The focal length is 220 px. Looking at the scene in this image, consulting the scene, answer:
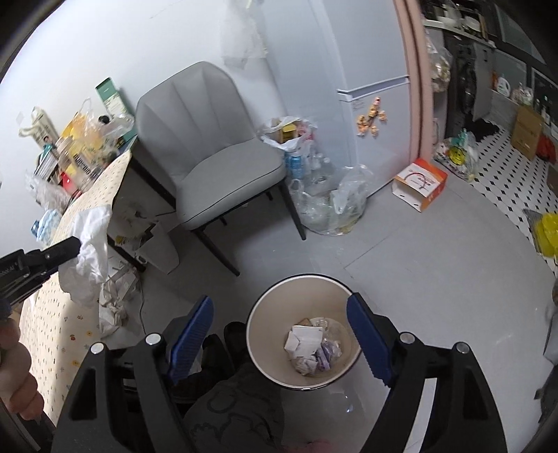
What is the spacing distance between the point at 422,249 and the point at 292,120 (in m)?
0.915

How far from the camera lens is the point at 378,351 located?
0.071 meters

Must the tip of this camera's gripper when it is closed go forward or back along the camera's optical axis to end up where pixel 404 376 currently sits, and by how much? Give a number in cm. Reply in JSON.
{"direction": "back", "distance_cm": 7.8}

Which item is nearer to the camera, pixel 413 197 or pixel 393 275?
pixel 393 275

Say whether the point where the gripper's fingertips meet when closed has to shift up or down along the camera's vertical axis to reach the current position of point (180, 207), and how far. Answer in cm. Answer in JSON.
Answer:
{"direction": "up", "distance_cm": 15.8}

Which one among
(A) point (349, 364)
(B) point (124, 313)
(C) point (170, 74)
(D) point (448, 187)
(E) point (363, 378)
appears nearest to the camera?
(A) point (349, 364)

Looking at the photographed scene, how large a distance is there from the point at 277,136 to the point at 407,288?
3.124ft

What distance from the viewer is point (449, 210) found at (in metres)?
0.844

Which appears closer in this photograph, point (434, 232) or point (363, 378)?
point (363, 378)

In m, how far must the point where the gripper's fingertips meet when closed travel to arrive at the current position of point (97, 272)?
0.283

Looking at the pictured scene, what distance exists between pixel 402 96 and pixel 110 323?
212.5cm

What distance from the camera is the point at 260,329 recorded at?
0.465 m

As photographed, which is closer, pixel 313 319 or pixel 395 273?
pixel 313 319

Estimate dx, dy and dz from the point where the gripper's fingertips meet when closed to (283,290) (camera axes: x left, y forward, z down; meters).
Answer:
(-0.008, 0.347, 0.079)

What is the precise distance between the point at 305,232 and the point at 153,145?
0.837 metres

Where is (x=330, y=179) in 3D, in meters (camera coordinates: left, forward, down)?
(-0.254, 1.022, -0.295)

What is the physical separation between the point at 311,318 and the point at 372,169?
73.1cm

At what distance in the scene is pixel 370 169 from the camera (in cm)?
90.2

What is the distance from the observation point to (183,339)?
0.074 meters

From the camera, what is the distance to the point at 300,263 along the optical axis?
3.169 feet

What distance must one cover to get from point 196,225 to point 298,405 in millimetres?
757

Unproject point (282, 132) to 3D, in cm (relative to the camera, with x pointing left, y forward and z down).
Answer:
(-1.8, 101.7, -55.0)

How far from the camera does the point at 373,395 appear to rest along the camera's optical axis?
0.553 meters

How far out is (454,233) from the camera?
77.4 centimetres

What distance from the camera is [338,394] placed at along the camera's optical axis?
0.598 m

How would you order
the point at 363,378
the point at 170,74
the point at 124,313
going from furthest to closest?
the point at 124,313, the point at 170,74, the point at 363,378

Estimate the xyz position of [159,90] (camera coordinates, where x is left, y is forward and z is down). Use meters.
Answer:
(0.560, 0.708, -0.696)
